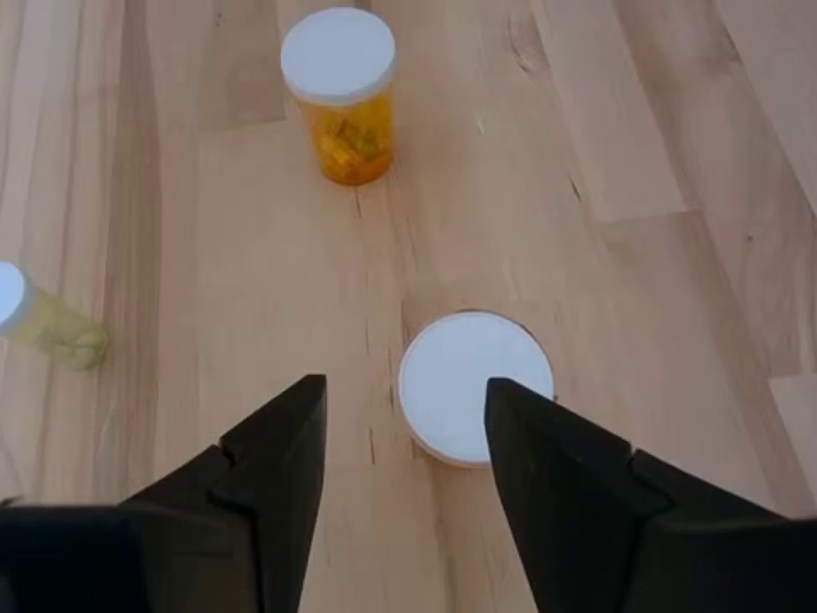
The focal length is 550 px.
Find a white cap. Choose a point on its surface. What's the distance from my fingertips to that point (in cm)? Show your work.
Where the fingertips would meet: pixel (416, 408), depth ≈ 11.0 cm
White cap: pixel (337, 57), depth ≈ 21.1 cm
Ahead = object depth - fingertip depth = 21.1 - 11.0 = 10.1 cm
Right of the fingertips ≈ -2.1 cm
Down from the fingertips ≈ -11.7 cm
Straight-line distance = √(ahead² + right² + down²) = √(10.1² + (-2.1)² + (-11.7)²) = 15.6 cm
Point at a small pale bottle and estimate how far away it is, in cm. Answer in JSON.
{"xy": [5, 307], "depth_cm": 19.1}
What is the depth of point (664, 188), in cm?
25.2
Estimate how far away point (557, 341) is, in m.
0.231
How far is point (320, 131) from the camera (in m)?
0.233
